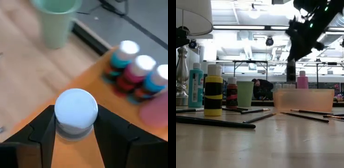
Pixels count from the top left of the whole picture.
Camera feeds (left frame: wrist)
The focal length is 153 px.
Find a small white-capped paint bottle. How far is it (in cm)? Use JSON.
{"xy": [76, 113], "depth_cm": 9.3}
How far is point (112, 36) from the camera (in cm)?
145.0
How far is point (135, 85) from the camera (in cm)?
26.3
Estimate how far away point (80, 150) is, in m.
0.26
